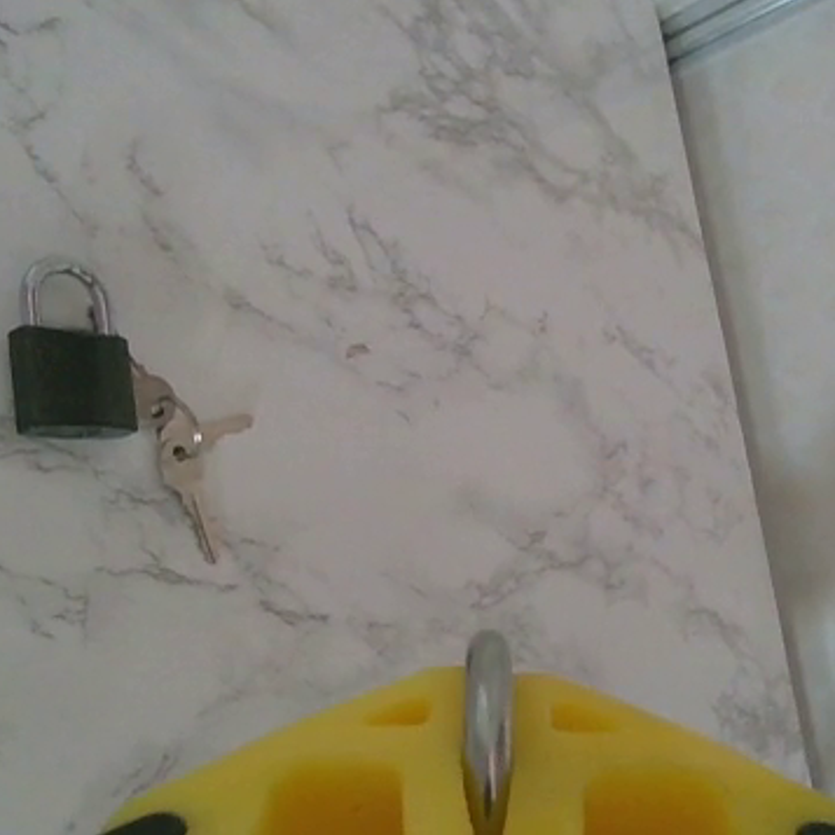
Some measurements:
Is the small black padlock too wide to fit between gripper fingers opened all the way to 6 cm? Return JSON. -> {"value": false}
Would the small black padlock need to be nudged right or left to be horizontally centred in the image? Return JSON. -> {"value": "right"}
